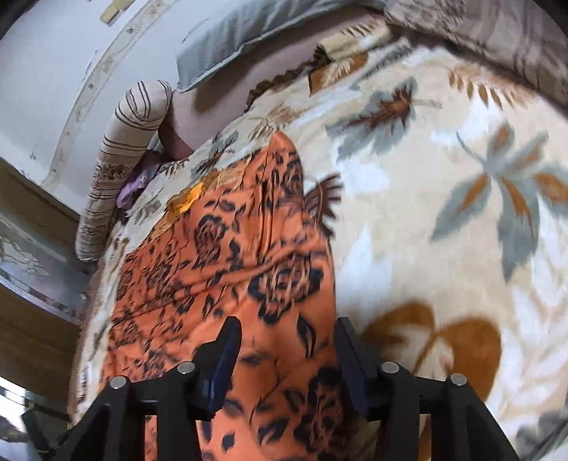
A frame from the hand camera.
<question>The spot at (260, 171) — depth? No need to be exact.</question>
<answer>Approx. 13 inches</answer>
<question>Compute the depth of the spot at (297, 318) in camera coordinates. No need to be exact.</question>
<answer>Approx. 7 inches</answer>
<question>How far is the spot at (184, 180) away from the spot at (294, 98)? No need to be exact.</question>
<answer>Approx. 13 inches</answer>
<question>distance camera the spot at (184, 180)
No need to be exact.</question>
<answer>Approx. 22 inches</answer>
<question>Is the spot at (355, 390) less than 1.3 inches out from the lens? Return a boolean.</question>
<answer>False</answer>
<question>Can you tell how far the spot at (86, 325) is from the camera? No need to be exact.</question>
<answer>Approx. 23 inches</answer>
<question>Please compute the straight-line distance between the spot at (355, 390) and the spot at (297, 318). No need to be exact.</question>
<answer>Approx. 4 inches</answer>
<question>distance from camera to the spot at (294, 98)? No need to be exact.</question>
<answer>Approx. 18 inches</answer>
